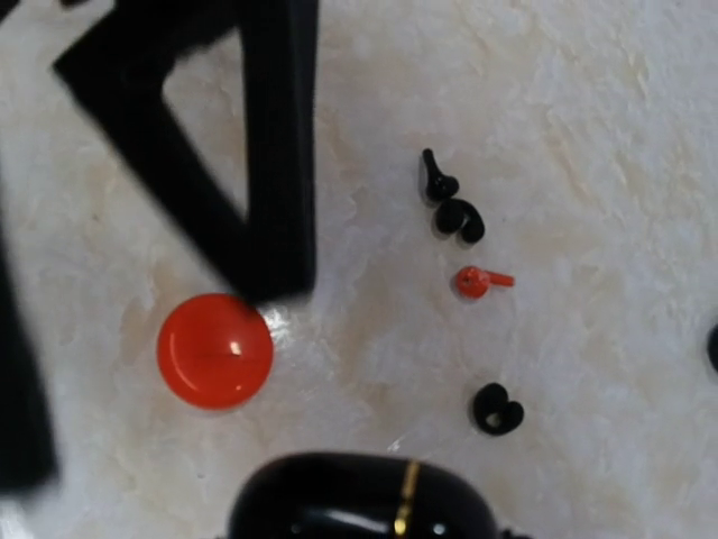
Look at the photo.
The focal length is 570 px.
From the lens, point [137, 410] is about 23.2 centimeters away.
Of the two, point [600, 401] and point [684, 191], the one nearest the camera is point [600, 401].
The distance between the lens and point [468, 162] is 31.9 centimeters.
In this image, the depth of point [643, 374] is roughly 31.5 centimeters.
The 3D distance between point [684, 191] and point [160, 283] comes to 35.0 centimeters.
In this photo, of point [160, 283] and point [467, 225], the one closer to the camera is point [160, 283].
Measured point to point, point [600, 401] and point [467, 225] are 12.4 centimeters apart.
Between point [137, 410] and point [643, 374], the distance is 27.6 centimeters.
